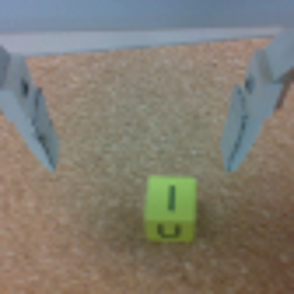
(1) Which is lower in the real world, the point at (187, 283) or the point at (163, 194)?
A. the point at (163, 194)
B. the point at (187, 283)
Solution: B. the point at (187, 283)
